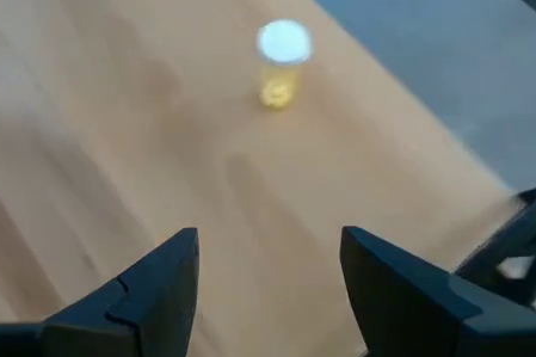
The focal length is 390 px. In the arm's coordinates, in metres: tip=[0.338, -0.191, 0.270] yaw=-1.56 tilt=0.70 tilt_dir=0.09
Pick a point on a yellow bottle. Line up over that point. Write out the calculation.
Yellow bottle: at (283, 36)
Where the gripper would land: (269, 279)
Error right in the picture ≈ 0.008 m
Error up in the picture ≈ 0.120 m
Picture right, in the arm's axes = (cos(yaw), sin(yaw)) = (cos(-1.56), sin(-1.56)) = (0.011, -1.000)
Picture up, in the arm's axes = (-sin(yaw), cos(yaw)) = (1.000, 0.011)
Move = error right × picture right + error up × picture up = 0.008 × (0.011, -1.000) + 0.120 × (1.000, 0.011) = (0.120, -0.007) m
Target = tip + move = (0.338, -0.191) + (0.120, -0.007) = (0.458, -0.198) m
Length of the move = √(0.120² + (-0.007)²) = 0.120 m
Lined up to begin with (within 0.02 m)? 0.120 ≥ 0.02, so no
